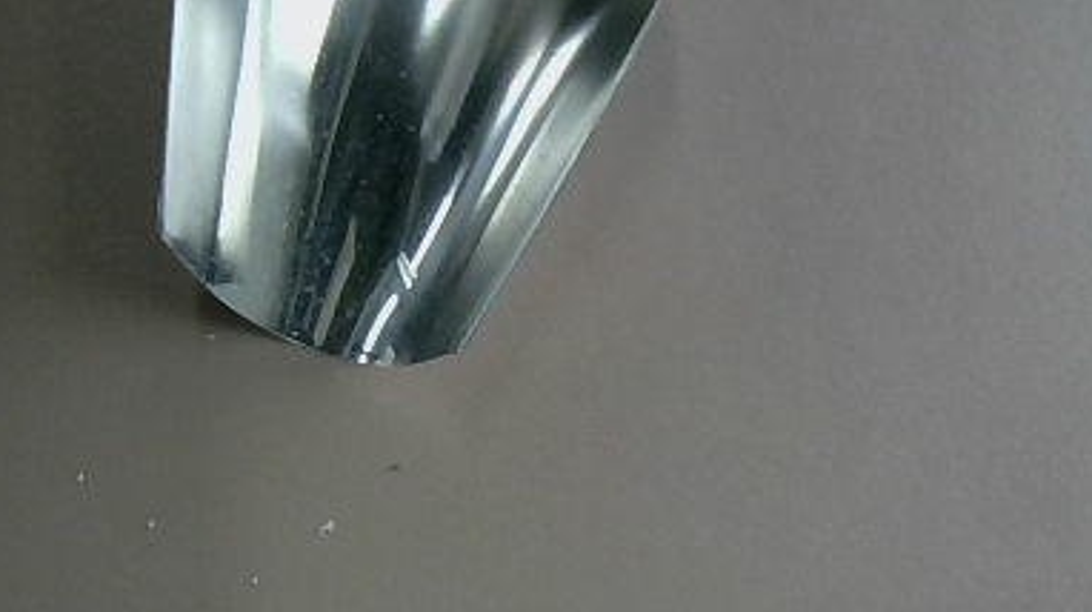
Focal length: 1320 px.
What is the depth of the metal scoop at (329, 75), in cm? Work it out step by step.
True span ≈ 8.9 cm
Edges: (170, 65), (612, 95)
Span in the image = √((612 − 170)² + (95 − 65)²) = 443 px
Depth = focal length × true span / span in the image = 1320 × 8.9 / 443 = 26.5 cm
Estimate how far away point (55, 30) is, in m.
0.291
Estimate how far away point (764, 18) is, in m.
0.302
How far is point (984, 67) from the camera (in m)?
0.307
